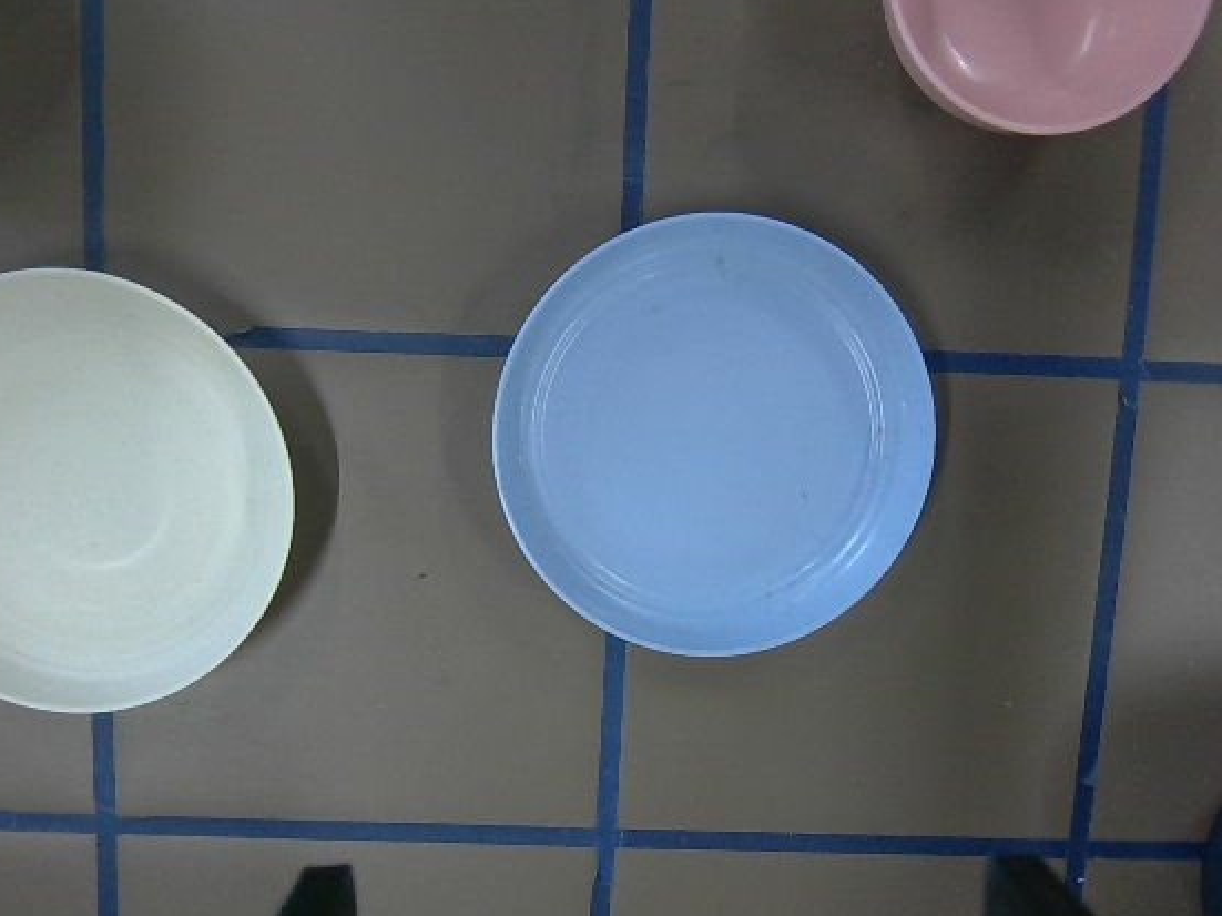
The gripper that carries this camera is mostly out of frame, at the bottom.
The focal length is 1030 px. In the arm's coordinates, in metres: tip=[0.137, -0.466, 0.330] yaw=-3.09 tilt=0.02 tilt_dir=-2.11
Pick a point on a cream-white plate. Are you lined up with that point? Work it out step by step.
Cream-white plate: at (83, 477)
Going straight down, the gripper lands at: (606, 583)
Offset right in the image ≈ -0.246 m
Offset up in the image ≈ 0.055 m
Image right, in the arm's axes = (cos(yaw), sin(yaw)) = (cos(-3.09), sin(-3.09)) = (-0.999, -0.052)
Image up, in the arm's axes = (-sin(yaw), cos(yaw)) = (0.052, -0.999)
Move = offset right * image right + offset up * image up = -0.246 * (-0.999, -0.052) + 0.055 * (0.052, -0.999) = (0.249, -0.042) m
Goal = tip + move = (0.137, -0.466) + (0.249, -0.042) = (0.386, -0.508) m
Length of the move = sqrt(0.249^2 + (-0.042)^2) = 0.253 m
Lined up (within 0.02 m)? 0.253 >= 0.02, so no
